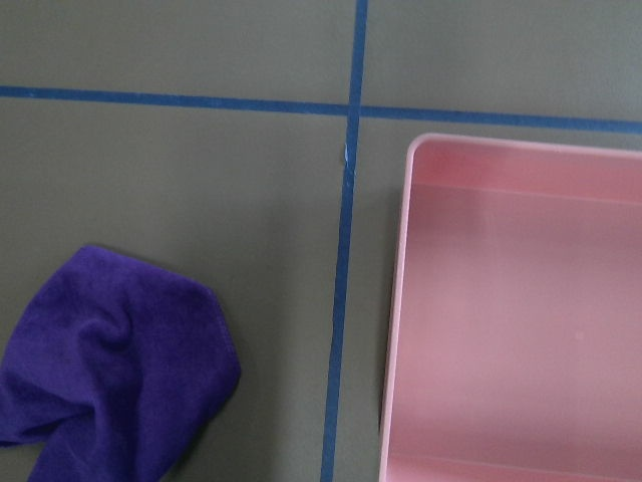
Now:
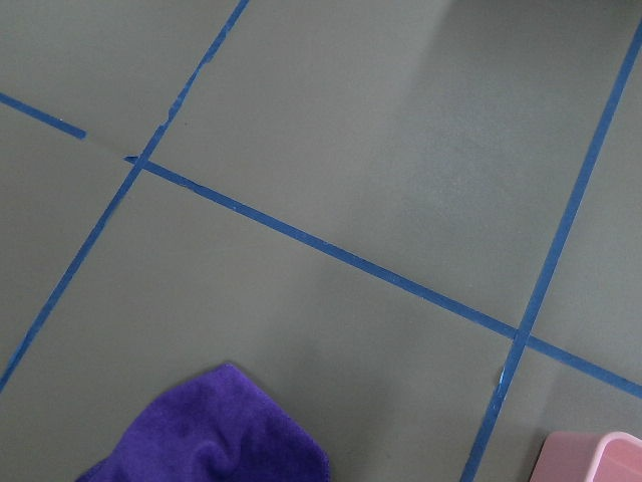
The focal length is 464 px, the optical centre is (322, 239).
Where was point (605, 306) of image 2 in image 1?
[422, 51]
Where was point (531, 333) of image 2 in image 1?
[361, 103]
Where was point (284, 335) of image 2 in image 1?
[130, 199]
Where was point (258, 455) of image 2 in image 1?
[145, 313]
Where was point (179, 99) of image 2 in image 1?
out of view
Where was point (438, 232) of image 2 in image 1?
[244, 39]
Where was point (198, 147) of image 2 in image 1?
out of view
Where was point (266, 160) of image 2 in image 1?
[44, 32]
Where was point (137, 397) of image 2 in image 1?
[13, 311]
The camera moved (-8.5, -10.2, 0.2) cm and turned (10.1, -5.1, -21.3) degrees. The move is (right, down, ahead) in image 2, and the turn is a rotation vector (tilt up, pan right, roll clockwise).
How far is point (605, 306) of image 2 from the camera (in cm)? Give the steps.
Same point in image 1: (422, 51)
Lens distortion: small
Corrected for the turn = (422, 51) rotated by (-10.1, 5.1, 21.3) degrees = (506, 190)
Shift in y = 190 - 306 = -116 px
Pixels from centre = 190 - 239 = -49 px
Depth = (focal length × move down - pixels from centre × move ahead) / shift = (464 × (-10.2) - (-49) × 0.2) / (-116) = (-4732.8 - (-9.8)) / (-116) = -4723 / (-116) = 40.7 cm
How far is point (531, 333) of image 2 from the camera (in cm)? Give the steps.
Same point in image 1: (361, 103)
Lens distortion: small
Corrected for the turn = (361, 103) rotated by (-10.1, 5.1, 21.3) degrees = (432, 215)
Shift in y = 215 - 333 = -118 px
Pixels from centre = 215 - 239 = -24 px
Depth = (focal length × move down - pixels from centre × move ahead) / shift = (464 × (-10.2) - (-24) × 0.2) / (-118) = (-4732.8 - (-4.8)) / (-118) = -4728 / (-118) = 40.1 cm
